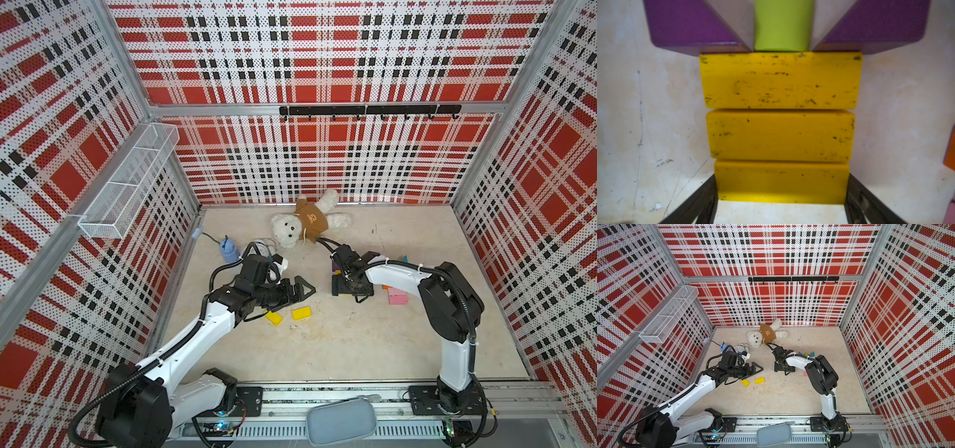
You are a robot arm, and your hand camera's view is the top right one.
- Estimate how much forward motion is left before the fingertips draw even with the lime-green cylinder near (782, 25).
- 1.4cm
